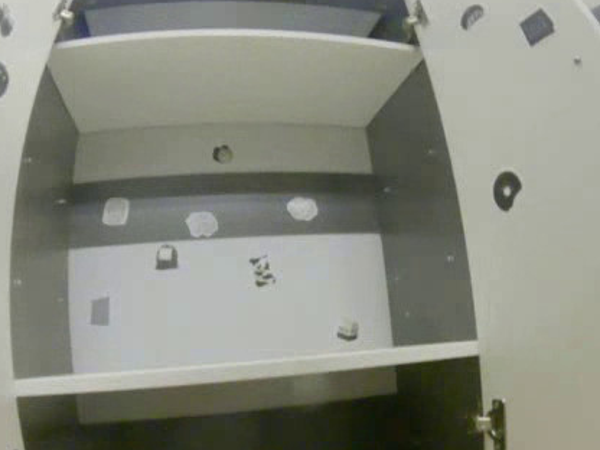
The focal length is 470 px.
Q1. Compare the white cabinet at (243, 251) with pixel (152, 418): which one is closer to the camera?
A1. Pixel (152, 418)

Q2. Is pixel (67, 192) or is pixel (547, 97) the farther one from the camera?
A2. Pixel (67, 192)

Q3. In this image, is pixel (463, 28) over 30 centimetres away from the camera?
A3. Yep

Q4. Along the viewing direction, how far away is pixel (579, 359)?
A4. About 28.7 centimetres

